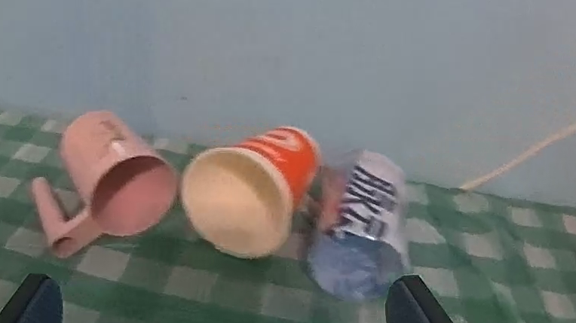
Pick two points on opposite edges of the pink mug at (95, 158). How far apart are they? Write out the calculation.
Actual span ~ 10.8 cm
Edge pixels: (81, 115), (121, 236)
Span in the image = sqrt((121 - 81)**2 + (236 - 115)**2) = 127 px
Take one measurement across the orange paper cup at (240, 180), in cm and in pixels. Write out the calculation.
Actual span ~ 8.5 cm
Edge pixels: (193, 160), (299, 206)
Span in the image = sqrt((299 - 193)**2 + (206 - 160)**2) = 116 px
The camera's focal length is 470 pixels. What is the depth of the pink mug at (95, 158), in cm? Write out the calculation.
Distance = focal length * actual span / span in the image = 470 * 10.8 / 127 = 40.0 cm
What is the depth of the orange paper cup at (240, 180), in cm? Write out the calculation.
Distance = focal length * actual span / span in the image = 470 * 8.5 / 116 = 34.4 cm
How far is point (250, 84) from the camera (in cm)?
44.6
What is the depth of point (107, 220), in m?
0.36
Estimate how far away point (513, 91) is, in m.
0.38
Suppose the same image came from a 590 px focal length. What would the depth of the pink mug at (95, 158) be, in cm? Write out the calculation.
Distance = focal length * actual span / span in the image = 590 * 10.8 / 127 = 50.2 cm
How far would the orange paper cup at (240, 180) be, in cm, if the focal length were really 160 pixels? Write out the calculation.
Distance = focal length * actual span / span in the image = 160 * 8.5 / 116 = 11.7 cm
